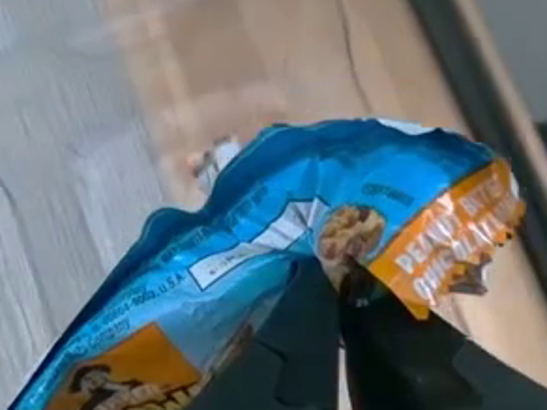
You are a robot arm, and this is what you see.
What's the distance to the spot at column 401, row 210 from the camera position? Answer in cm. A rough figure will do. 9 centimetres
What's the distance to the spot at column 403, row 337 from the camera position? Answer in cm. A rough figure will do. 7 centimetres
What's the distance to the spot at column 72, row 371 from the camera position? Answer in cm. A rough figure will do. 11 centimetres
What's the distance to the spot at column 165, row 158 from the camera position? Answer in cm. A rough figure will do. 37 centimetres
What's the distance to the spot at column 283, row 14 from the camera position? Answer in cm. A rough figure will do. 38 centimetres
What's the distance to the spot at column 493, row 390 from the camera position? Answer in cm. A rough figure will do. 6 centimetres
